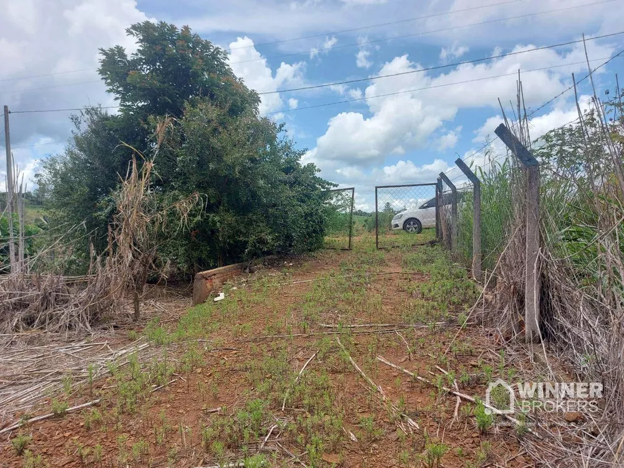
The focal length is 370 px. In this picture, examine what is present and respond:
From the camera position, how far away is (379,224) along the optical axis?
530 inches

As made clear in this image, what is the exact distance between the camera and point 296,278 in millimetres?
6211

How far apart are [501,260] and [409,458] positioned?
2.10m

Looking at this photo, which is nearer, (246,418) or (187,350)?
(246,418)

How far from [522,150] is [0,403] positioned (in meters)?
4.27

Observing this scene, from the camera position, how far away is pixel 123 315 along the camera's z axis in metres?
4.62

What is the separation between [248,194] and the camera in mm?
6859

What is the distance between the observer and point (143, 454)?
197 cm

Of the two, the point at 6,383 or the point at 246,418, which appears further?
the point at 6,383

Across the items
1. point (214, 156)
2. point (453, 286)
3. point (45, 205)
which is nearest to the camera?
point (453, 286)

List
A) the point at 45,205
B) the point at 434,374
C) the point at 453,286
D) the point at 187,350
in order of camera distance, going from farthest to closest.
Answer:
the point at 45,205
the point at 453,286
the point at 187,350
the point at 434,374

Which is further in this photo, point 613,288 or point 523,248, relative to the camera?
point 523,248

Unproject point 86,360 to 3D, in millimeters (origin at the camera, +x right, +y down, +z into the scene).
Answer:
(-1998, 1119, 3283)

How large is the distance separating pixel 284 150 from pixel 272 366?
6.17 meters

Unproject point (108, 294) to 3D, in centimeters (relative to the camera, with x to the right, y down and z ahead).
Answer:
(-236, 70, 429)

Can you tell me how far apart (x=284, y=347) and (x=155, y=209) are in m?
2.81

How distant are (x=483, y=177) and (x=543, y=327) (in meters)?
2.63

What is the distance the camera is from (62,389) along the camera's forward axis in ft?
9.02

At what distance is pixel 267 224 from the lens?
282 inches

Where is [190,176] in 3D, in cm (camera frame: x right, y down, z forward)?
(-212, -100, 645)

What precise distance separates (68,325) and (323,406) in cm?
331

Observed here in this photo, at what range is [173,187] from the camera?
6.56 m

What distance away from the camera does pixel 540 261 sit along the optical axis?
2850mm
